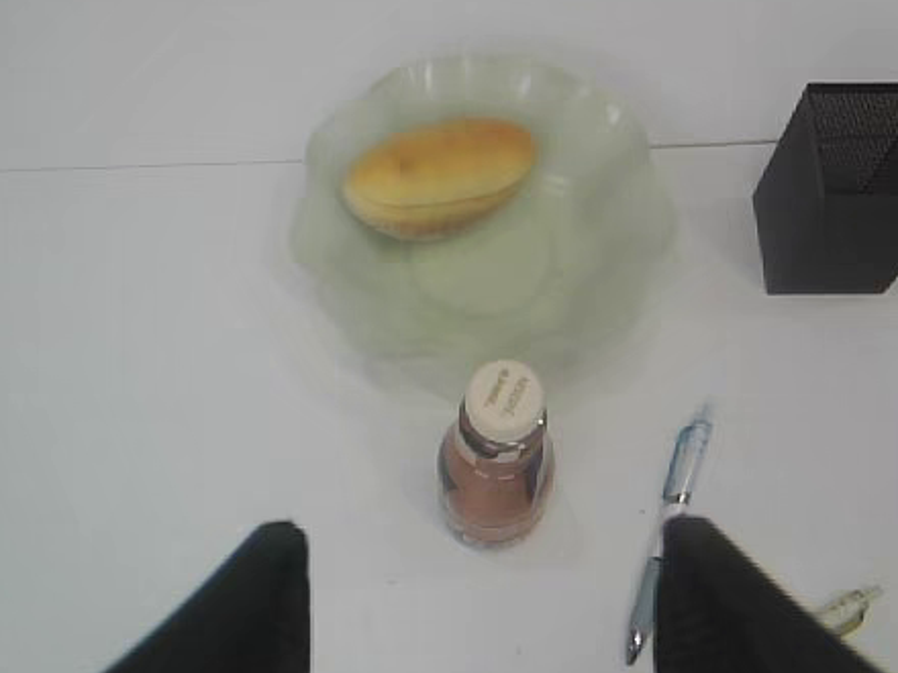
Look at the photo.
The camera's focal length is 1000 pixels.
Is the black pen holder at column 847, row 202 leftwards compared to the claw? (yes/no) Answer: no
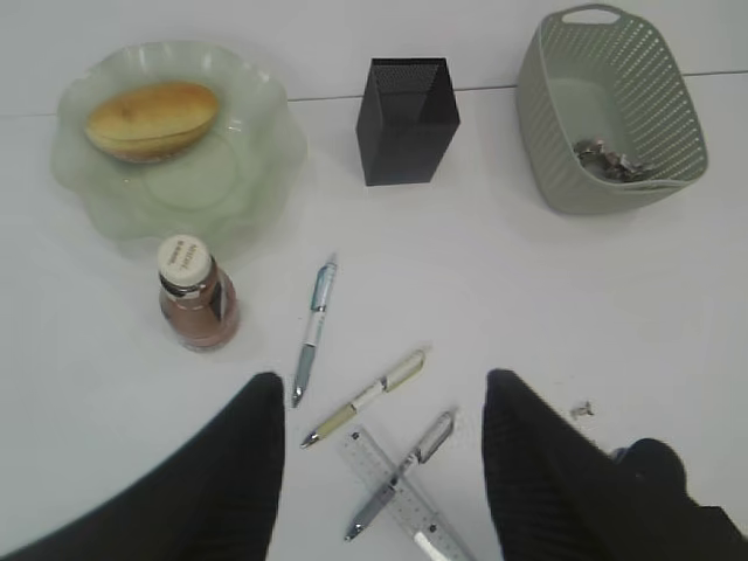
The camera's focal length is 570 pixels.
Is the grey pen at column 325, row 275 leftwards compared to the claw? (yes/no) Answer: yes
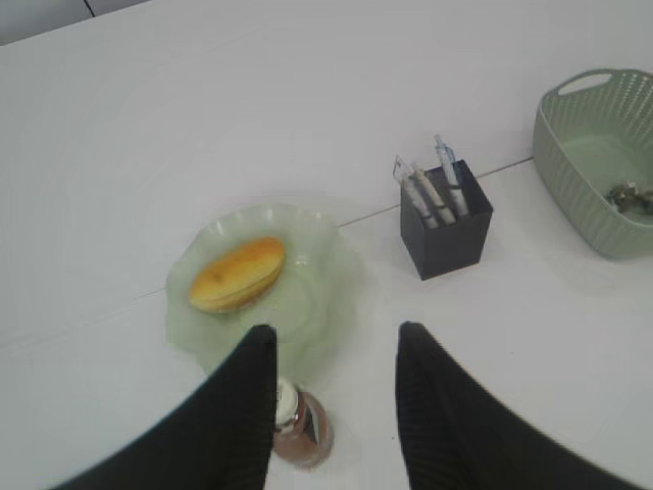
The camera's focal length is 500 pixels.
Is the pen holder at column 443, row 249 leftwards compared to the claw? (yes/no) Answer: no
